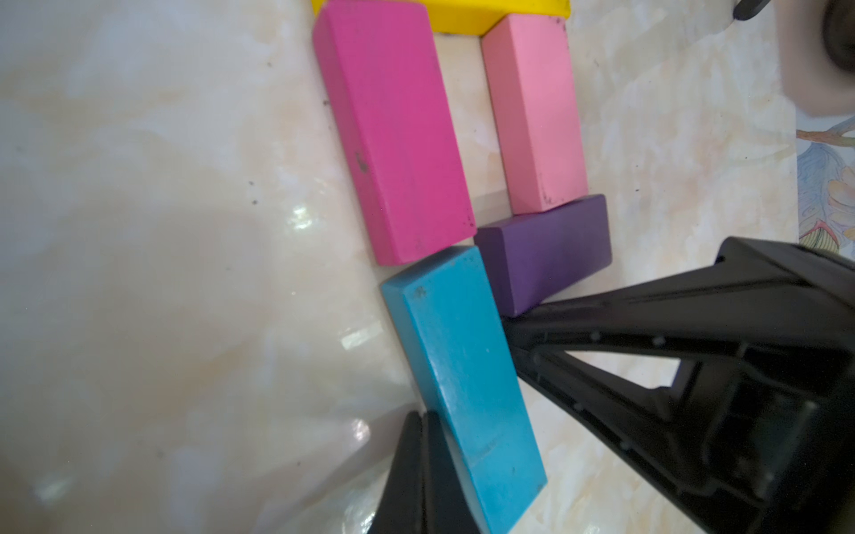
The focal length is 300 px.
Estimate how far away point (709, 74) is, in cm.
20.6
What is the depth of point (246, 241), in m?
0.072
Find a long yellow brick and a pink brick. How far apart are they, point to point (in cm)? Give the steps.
Long yellow brick: pixel (467, 17), depth ≈ 9.1 cm
Pink brick: pixel (375, 50), depth ≈ 7.2 cm
Offset in the image plane ≈ 3.3 cm
Depth offset = 9.1 − 7.2 = 1.9 cm
Total distance = √(offset in the image plane² + depth offset²) = √(3.3² + 1.9²) = 3.8 cm
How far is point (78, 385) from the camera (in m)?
0.059
